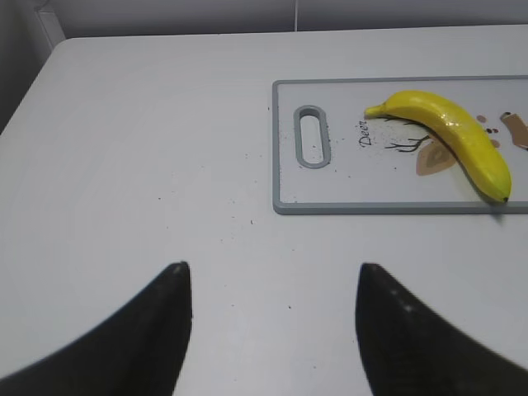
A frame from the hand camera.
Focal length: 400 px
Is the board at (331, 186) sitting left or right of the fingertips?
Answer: Looks like right.
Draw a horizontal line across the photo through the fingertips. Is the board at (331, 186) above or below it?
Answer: In the photo, the board at (331, 186) is above the fingertips.
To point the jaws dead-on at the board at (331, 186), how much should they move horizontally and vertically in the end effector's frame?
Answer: Go 6.5 centimetres right and 8.0 centimetres down.
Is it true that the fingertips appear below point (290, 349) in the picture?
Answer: No.
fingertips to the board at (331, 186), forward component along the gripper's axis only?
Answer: The board at (331, 186): 30.5 centimetres.
